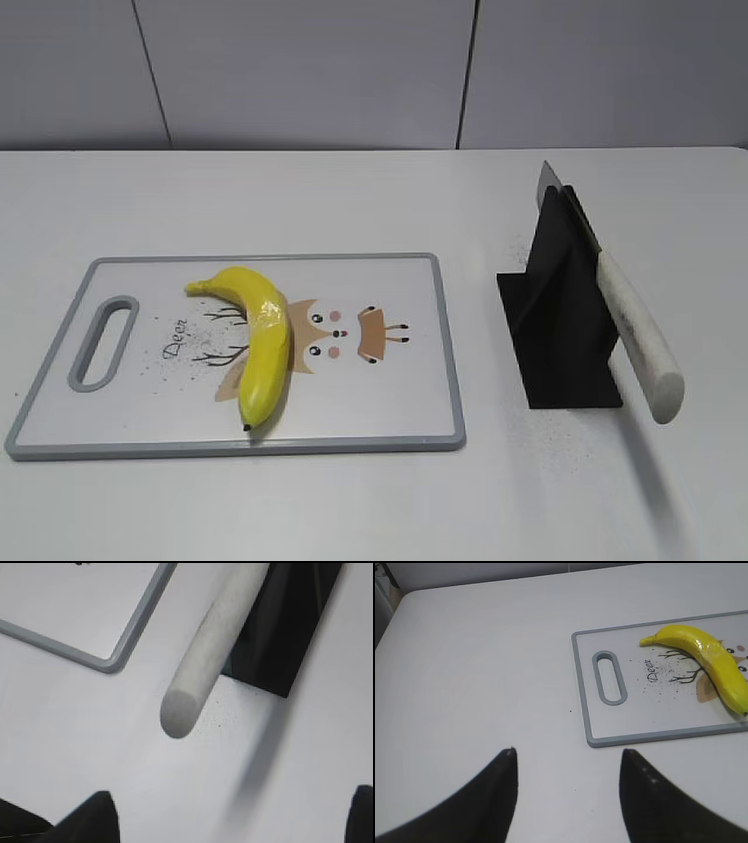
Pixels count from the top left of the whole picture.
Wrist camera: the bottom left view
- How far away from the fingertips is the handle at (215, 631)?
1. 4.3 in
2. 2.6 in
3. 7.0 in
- 1. 4.3 in
